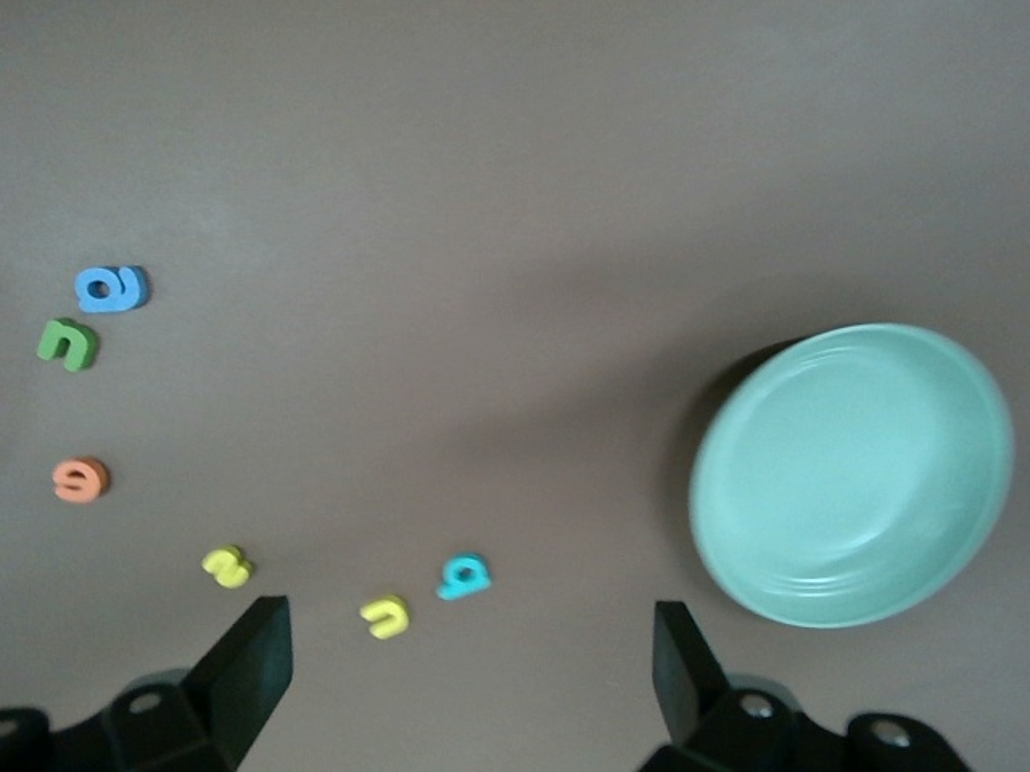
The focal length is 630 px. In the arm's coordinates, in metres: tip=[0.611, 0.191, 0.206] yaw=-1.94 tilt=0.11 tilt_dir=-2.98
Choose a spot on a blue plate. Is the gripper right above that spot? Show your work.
Blue plate: pixel (848, 486)
Where the gripper would land: (476, 412)
Error right in the picture ≈ 0.239 m
Error up in the picture ≈ -0.057 m
Picture right, in the arm's axes = (cos(yaw), sin(yaw)) = (cos(-1.94), sin(-1.94)) = (-0.361, -0.933)
Picture up, in the arm's axes = (-sin(yaw), cos(yaw)) = (0.933, -0.361)
Move = error right × picture right + error up × picture up = 0.239 × (-0.361, -0.933) + (-0.057) × (0.933, -0.361) = (-0.139, -0.202) m
Goal = tip + move = (0.611, 0.191) + (-0.139, -0.202) = (0.472, -0.011) m
Length of the move = √((-0.139)² + (-0.202)²) = 0.245 m
Lined up (within 0.02 m)? 0.245 ≥ 0.02, so no
